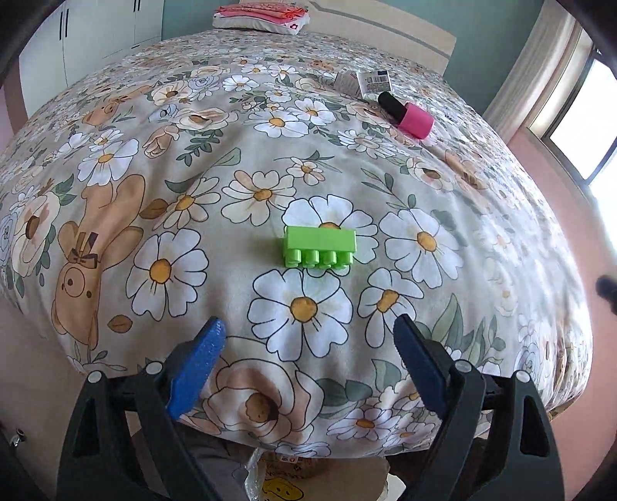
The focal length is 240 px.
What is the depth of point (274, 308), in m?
0.136
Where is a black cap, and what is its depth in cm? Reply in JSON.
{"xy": [391, 105], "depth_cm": 36.3}
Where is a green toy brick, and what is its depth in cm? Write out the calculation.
Pixel: (319, 246)
Edge pixels: (283, 246), (356, 249)
Size in pixels = sqrt((356 - 283)^2 + (249 - 246)^2) = 73 px
Physical size ≈ 4.5 cm
Distance from the camera = focal length * physical size / size in pixels = 240 * 4.5 / 73 = 14.8 cm
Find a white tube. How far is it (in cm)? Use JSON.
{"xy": [364, 81], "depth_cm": 35.8}
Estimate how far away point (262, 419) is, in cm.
12.9
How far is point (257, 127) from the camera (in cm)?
23.3
